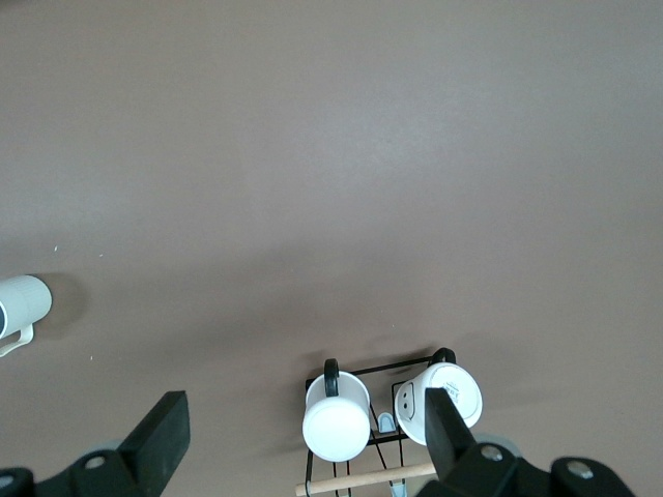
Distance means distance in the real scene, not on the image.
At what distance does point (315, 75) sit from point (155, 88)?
0.771 feet

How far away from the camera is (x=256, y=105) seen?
1.929 ft

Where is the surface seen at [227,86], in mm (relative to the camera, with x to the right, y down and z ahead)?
(-156, -240, 584)

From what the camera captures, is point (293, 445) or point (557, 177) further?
point (293, 445)

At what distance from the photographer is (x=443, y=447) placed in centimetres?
12.3

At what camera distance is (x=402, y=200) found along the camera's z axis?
0.611 metres

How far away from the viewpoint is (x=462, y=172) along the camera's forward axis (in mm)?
604

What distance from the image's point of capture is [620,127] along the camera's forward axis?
593 millimetres

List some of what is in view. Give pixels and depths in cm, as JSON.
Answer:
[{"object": "cup", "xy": [22, 304], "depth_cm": 56.7}]

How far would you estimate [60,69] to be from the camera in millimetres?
579

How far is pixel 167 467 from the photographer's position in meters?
0.130

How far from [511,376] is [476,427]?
0.106 meters

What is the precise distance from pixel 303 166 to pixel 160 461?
0.516m

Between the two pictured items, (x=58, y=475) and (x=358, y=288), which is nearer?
(x=58, y=475)

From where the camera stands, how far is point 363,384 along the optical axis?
1.974ft

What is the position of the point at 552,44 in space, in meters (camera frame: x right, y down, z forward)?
(0.316, -0.298, 0.574)

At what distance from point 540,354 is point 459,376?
218mm
